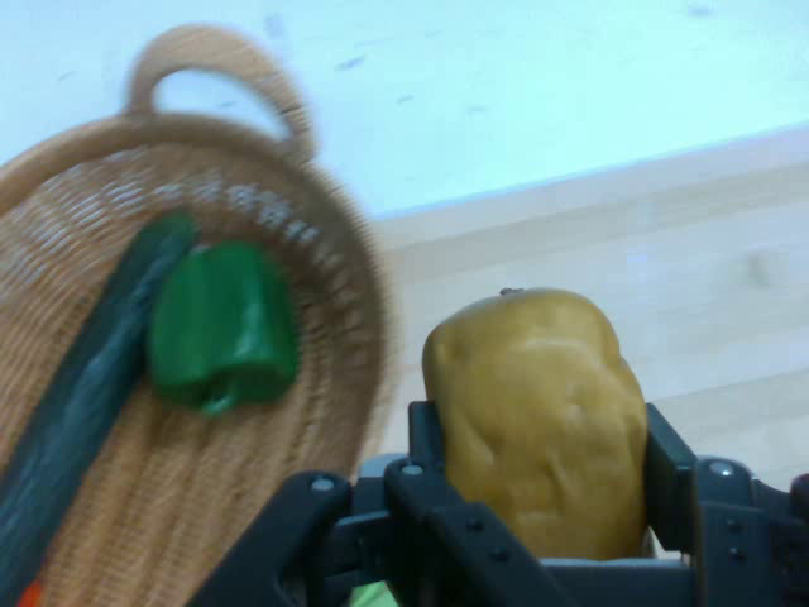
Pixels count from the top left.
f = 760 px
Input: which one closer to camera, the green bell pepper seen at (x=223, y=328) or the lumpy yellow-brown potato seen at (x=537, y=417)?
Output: The lumpy yellow-brown potato
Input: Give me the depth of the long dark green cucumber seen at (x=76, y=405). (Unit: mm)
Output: 368 mm
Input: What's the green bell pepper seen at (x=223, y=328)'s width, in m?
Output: 0.074 m
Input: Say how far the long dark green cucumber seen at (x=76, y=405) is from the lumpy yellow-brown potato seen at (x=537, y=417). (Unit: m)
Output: 0.283 m
